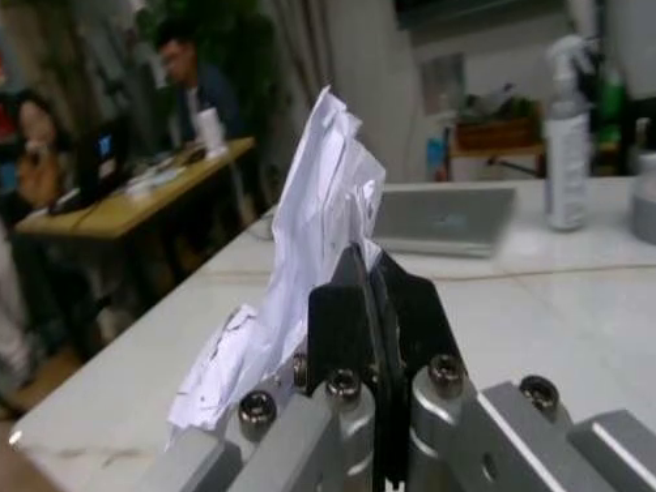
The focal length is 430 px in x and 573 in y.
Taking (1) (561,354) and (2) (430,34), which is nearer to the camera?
(1) (561,354)

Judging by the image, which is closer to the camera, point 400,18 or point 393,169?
point 400,18

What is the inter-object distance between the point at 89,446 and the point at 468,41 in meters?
2.372

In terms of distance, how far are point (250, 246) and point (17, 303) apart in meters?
2.390

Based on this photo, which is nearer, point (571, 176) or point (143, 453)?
point (143, 453)

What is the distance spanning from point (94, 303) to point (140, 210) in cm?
96.9

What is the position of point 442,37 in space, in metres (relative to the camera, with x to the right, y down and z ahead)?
(0.652, -0.895, 2.456)

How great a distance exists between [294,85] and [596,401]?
2.927 meters

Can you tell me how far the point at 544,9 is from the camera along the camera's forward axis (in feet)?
7.006

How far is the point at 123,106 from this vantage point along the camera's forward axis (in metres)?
3.352

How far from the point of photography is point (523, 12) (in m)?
2.187

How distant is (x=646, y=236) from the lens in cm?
60.8

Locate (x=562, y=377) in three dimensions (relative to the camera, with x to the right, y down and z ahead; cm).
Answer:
(25.9, 11.0, 46.7)

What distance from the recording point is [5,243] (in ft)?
8.129

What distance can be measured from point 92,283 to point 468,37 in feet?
7.626

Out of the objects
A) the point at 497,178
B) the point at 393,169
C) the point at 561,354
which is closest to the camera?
the point at 561,354

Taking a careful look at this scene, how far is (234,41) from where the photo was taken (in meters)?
2.908

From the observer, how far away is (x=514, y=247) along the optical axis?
2.270 ft

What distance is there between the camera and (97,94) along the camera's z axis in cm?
332.0

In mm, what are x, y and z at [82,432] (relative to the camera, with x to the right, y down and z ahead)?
(-371, 212, 621)

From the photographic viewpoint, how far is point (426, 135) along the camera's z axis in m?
2.723

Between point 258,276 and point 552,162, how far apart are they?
549 millimetres

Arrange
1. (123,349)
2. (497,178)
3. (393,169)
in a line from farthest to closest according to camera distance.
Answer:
(393,169) > (497,178) > (123,349)
